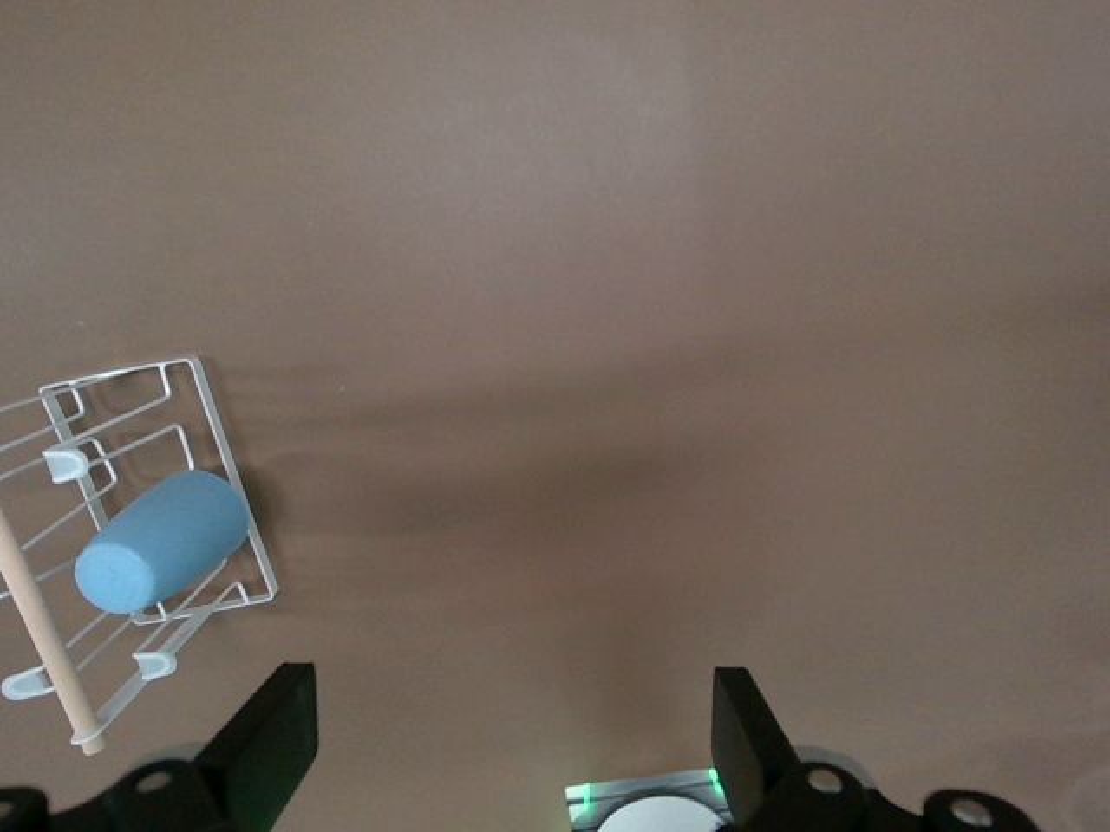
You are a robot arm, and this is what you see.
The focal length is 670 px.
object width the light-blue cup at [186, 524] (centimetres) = 7
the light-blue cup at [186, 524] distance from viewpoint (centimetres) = 50
